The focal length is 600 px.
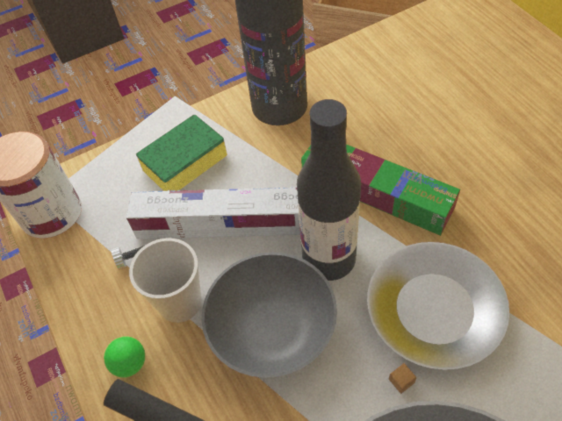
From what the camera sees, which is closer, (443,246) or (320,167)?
(320,167)

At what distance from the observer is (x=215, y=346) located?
1.923ft

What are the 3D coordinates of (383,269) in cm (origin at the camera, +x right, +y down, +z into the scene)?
(10.9, 6.3, 63.9)

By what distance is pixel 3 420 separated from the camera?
146.4 centimetres

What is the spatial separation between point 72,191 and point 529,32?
662 millimetres

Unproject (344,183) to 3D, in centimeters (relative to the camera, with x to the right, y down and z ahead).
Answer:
(5.6, -2.4, 53.0)

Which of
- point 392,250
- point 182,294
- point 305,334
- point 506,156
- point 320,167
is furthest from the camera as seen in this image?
point 506,156

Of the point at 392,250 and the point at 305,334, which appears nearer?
the point at 305,334

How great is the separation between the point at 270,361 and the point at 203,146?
0.906ft

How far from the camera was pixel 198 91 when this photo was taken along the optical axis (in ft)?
6.75

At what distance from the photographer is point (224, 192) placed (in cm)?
67.7

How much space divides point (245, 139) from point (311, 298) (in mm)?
249

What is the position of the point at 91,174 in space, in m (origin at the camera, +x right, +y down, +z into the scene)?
(-0.238, -0.045, 0.763)

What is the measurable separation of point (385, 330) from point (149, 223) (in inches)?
11.10

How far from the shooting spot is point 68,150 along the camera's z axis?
1.95m

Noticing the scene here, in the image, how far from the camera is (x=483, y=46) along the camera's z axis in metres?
0.85

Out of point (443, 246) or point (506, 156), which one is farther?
point (506, 156)

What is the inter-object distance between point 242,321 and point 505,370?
0.876ft

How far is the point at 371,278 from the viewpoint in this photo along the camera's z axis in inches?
24.88

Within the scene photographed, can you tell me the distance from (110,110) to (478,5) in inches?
56.32

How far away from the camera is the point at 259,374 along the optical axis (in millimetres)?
561

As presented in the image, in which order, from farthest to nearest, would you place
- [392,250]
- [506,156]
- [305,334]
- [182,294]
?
[506,156]
[392,250]
[305,334]
[182,294]

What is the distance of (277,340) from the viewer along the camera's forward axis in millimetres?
616
